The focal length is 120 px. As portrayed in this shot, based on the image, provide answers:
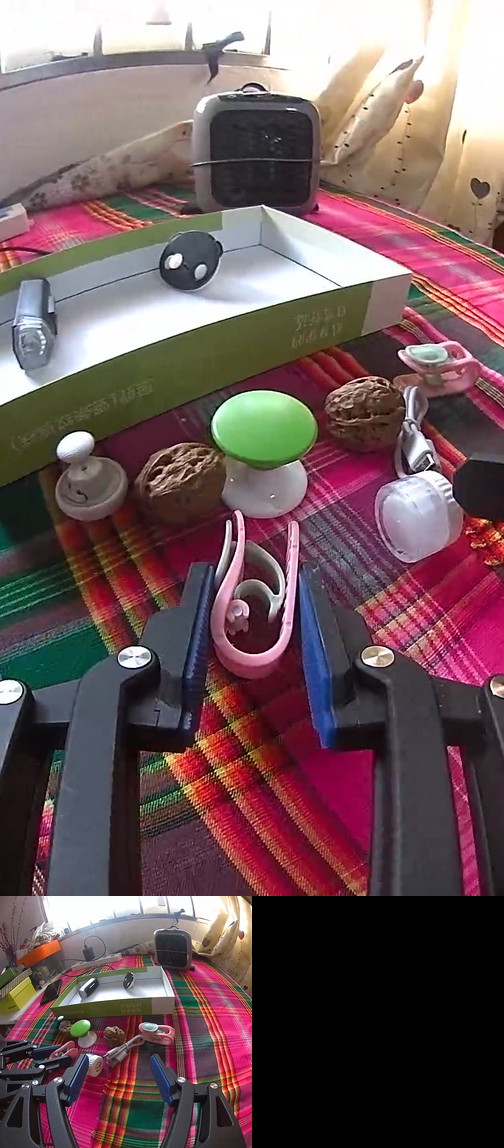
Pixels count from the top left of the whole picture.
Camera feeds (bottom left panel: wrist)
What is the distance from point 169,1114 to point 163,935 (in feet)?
1.28

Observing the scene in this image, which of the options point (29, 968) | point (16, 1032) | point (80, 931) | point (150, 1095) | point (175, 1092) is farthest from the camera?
point (80, 931)

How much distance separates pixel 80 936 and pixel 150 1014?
0.64 m

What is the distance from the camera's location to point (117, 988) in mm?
286

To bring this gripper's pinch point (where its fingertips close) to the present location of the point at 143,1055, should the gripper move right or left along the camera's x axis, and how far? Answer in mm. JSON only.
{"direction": "right", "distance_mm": 30}

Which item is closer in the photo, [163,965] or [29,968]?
[163,965]

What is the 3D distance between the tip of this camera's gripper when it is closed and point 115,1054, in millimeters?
18

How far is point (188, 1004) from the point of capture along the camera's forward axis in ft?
0.68

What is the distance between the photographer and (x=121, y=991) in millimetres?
273

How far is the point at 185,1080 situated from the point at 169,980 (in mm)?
268

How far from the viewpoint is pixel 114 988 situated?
0.952 ft

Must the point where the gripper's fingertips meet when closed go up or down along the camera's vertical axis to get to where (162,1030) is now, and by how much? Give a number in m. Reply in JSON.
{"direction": "up", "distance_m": 0.030}

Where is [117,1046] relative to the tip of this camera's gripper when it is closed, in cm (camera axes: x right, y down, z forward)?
(-0.5, -0.7, 3.1)

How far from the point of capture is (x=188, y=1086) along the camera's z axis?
65 millimetres

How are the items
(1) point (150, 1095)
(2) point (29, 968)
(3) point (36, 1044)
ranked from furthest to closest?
(2) point (29, 968)
(3) point (36, 1044)
(1) point (150, 1095)

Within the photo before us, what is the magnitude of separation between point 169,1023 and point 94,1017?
13.4 centimetres

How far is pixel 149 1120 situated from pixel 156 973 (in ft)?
0.99

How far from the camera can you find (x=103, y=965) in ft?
1.56

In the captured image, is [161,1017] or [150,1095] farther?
[161,1017]

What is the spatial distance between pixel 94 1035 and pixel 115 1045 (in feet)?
0.16

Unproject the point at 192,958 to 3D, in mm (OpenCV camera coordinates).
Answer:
(314, -295, 433)

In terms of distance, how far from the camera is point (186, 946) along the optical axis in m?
0.25

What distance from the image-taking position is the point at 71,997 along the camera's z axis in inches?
11.52

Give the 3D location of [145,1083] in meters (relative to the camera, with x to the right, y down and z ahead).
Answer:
(0.024, 0.071, 0.123)

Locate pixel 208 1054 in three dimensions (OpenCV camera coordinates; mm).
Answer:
(113, 43, 130)

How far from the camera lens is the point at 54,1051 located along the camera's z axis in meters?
0.15

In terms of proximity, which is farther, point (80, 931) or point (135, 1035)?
point (80, 931)
